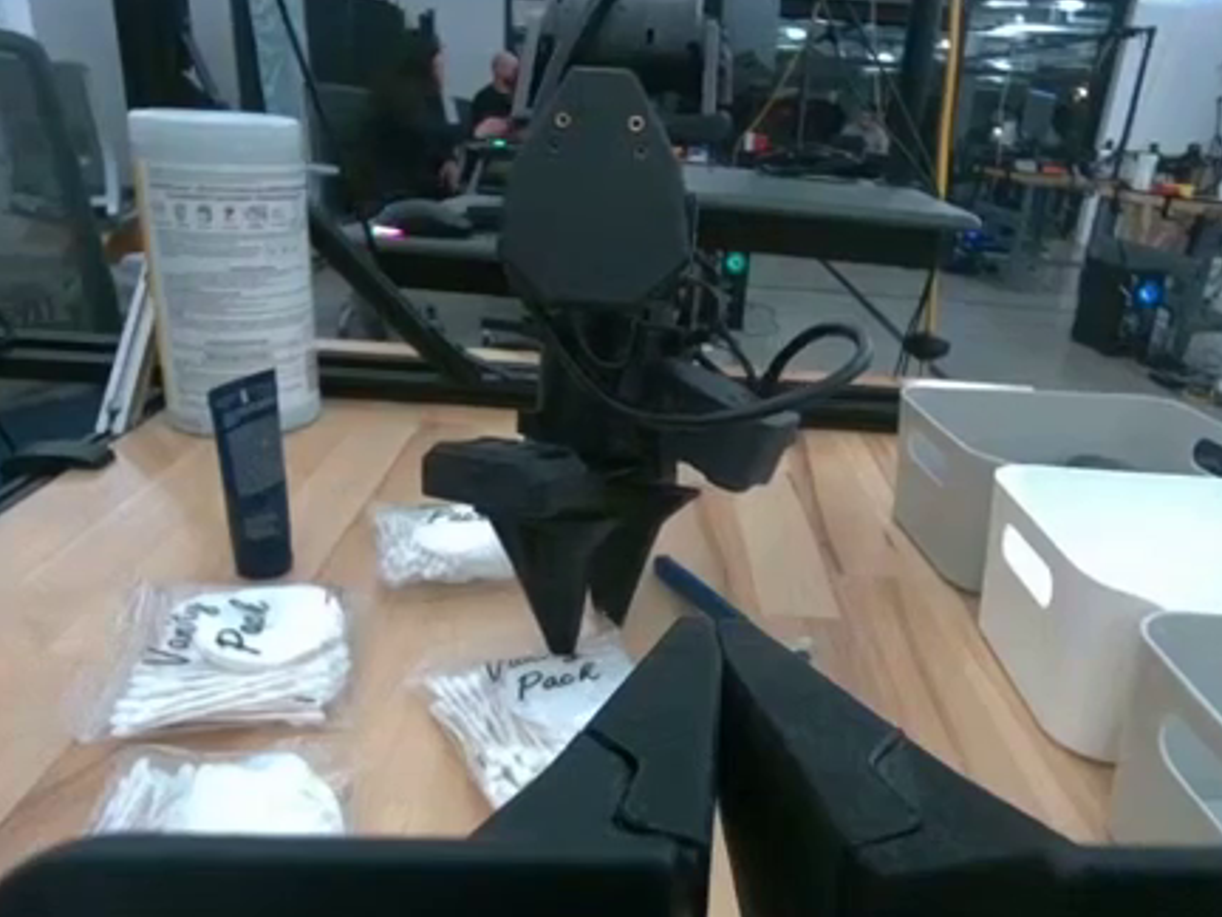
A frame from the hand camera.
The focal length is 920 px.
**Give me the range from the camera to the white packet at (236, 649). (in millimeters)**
about 361 mm

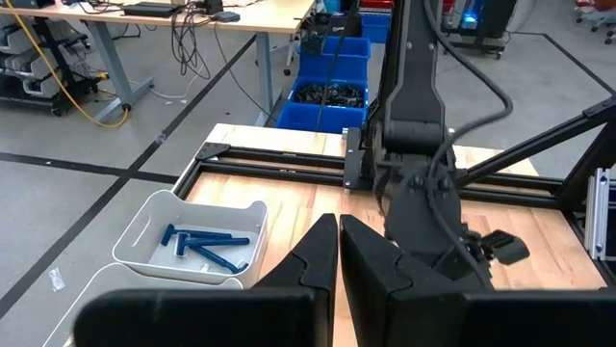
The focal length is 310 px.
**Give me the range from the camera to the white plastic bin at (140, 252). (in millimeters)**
about 469 mm

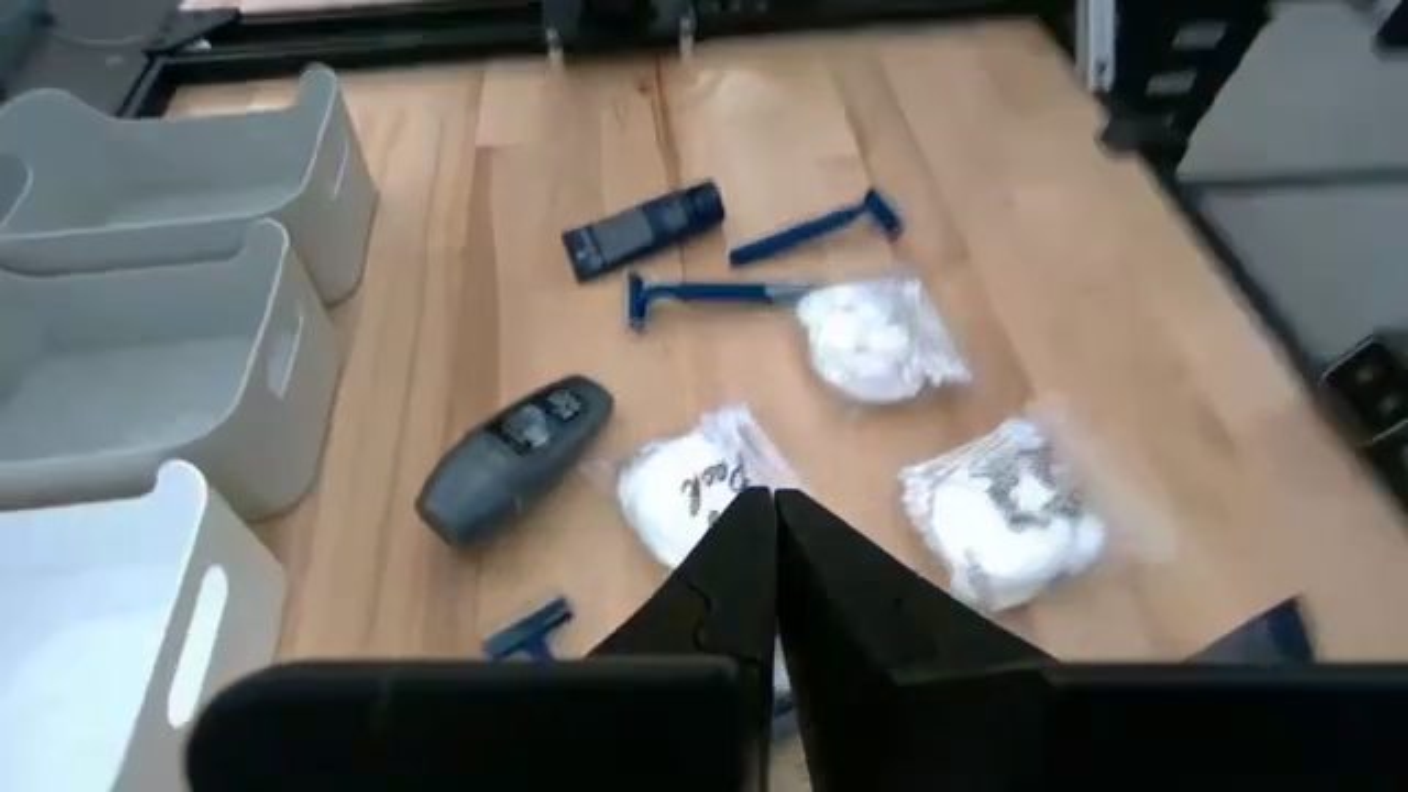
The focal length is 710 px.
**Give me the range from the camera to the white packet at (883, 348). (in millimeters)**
about 379 mm

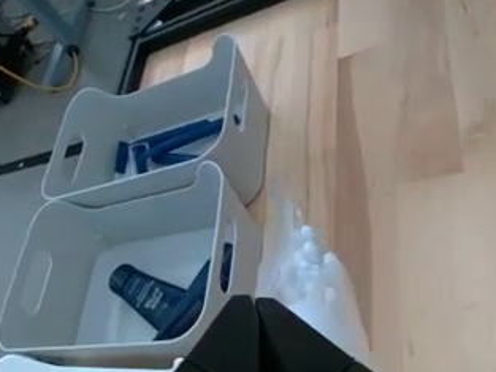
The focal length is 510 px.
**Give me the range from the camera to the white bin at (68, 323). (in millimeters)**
about 463 mm

